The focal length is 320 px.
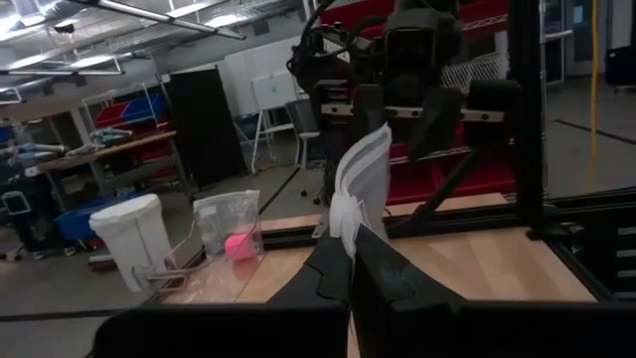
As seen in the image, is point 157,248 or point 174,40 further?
point 174,40

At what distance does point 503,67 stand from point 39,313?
11.981 ft

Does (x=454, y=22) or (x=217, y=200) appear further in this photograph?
(x=217, y=200)

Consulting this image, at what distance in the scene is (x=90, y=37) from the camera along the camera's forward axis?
4.79 m

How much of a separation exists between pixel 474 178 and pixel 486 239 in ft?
4.71

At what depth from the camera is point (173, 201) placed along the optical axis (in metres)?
4.49

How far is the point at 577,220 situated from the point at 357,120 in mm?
536

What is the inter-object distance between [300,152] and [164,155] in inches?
78.28

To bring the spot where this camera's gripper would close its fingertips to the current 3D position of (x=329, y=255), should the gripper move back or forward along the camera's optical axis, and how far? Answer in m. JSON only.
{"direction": "back", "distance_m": 0.031}

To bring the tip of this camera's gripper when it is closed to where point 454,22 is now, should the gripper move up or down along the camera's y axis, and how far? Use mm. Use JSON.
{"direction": "up", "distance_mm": 156}

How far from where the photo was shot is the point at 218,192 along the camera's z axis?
14.160ft

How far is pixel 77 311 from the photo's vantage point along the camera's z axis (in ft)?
7.27

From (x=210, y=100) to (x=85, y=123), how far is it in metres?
1.98

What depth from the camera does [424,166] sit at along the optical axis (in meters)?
1.99

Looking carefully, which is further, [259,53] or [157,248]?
[259,53]

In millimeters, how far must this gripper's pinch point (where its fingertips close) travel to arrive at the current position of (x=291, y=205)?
3242

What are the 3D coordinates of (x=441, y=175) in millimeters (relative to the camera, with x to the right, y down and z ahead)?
(741, -38, 1958)

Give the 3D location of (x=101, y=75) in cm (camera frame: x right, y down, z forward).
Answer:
(-365.6, -178.7, 533.8)

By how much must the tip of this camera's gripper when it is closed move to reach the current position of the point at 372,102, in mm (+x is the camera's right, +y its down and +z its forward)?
(36, -89, 178)

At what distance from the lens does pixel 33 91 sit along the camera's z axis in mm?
5221

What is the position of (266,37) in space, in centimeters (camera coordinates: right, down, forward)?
(-86.9, -235.6, 523.1)

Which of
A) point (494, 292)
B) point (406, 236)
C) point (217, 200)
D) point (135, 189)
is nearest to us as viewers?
point (494, 292)

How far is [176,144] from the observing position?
14.347 feet

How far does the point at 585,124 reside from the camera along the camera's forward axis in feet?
12.13

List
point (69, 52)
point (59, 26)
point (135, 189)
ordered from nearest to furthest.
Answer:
point (135, 189), point (59, 26), point (69, 52)

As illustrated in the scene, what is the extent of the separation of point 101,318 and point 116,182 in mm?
1541

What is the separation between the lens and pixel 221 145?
4.77 m
